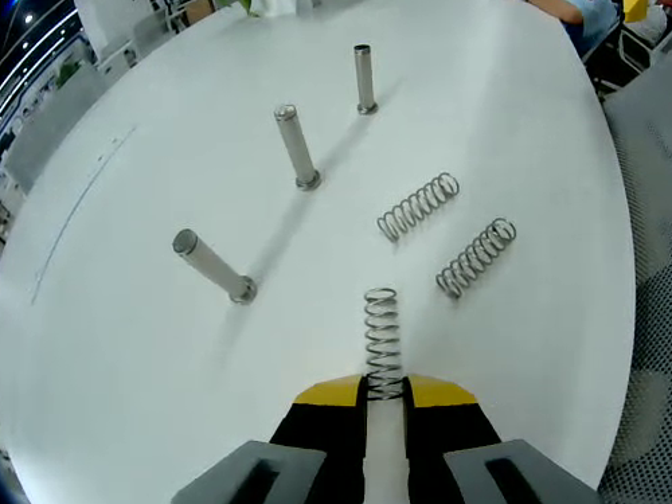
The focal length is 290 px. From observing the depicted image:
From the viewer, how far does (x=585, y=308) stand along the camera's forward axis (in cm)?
11.2

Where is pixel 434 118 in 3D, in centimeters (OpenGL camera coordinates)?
(7.5, 10.7, -19.8)

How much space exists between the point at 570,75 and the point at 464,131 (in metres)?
0.256

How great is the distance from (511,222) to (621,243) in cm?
9.5

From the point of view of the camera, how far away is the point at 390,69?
247mm

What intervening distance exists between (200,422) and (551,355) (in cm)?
19.2

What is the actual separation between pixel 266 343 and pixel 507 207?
0.161m

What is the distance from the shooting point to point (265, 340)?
141mm

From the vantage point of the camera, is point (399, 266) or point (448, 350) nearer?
point (448, 350)

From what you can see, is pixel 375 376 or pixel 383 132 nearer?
pixel 375 376

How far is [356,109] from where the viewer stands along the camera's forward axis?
8.56 inches

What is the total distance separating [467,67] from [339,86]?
0.142 m

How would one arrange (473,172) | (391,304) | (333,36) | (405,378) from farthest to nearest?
(333,36) → (473,172) → (391,304) → (405,378)

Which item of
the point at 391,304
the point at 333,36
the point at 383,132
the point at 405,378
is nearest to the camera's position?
the point at 405,378

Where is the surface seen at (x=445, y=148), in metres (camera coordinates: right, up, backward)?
(0.076, 0.074, -0.182)

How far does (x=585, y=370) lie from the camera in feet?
0.320

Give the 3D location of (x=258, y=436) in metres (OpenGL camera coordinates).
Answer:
(-0.043, -0.091, -0.118)

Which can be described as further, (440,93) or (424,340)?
(440,93)

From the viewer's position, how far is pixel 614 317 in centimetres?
10.4

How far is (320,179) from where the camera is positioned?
0.606 ft

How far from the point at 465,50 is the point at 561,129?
0.561 feet

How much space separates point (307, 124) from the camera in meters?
0.218

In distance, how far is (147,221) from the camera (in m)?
0.204
